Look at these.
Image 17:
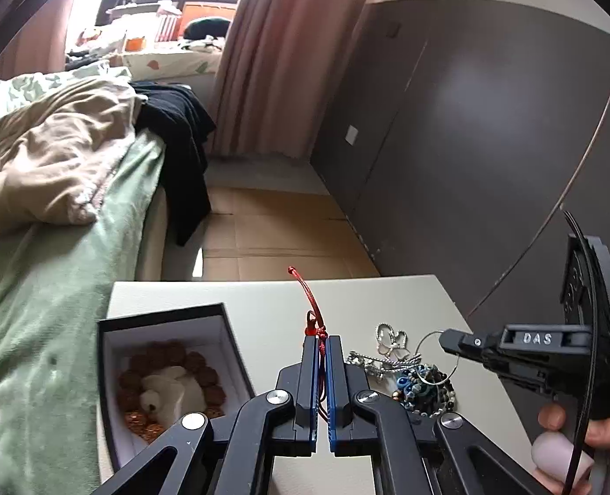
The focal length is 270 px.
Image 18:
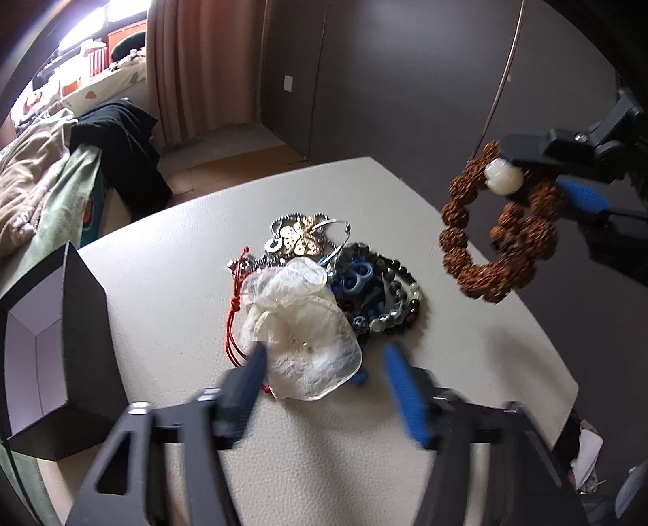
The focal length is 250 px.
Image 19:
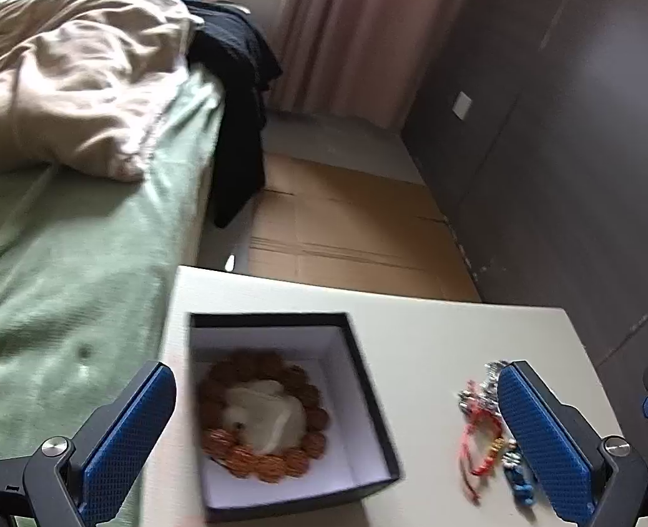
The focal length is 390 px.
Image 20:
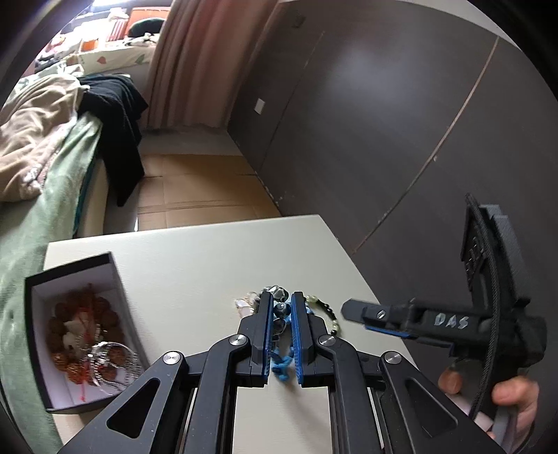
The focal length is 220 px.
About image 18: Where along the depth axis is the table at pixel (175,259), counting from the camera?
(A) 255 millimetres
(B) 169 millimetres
(B) 169 millimetres
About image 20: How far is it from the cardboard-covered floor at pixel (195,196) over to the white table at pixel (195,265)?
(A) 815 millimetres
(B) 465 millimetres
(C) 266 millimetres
(A) 815 millimetres
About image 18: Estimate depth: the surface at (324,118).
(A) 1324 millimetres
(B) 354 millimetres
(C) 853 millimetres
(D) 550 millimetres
(C) 853 millimetres
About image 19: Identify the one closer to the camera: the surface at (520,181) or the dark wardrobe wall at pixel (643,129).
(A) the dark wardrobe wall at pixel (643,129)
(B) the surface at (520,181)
(A) the dark wardrobe wall at pixel (643,129)
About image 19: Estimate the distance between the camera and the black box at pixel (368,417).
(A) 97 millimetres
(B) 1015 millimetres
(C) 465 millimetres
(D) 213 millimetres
(D) 213 millimetres
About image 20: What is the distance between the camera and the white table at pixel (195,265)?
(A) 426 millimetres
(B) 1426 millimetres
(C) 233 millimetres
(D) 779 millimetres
(C) 233 millimetres
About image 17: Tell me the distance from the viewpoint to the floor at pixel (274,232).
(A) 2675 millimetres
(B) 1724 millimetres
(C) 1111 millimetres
(C) 1111 millimetres
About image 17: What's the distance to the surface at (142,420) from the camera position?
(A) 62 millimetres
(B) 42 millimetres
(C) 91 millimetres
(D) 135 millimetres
(D) 135 millimetres
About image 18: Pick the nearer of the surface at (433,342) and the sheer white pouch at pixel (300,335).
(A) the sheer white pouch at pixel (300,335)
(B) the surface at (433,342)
(A) the sheer white pouch at pixel (300,335)
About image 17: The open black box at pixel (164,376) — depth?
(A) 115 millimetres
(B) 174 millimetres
(B) 174 millimetres
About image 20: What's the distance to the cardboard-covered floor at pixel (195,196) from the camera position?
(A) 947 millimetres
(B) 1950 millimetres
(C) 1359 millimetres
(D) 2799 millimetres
(A) 947 millimetres
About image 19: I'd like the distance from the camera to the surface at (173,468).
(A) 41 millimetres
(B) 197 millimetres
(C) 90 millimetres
(B) 197 millimetres
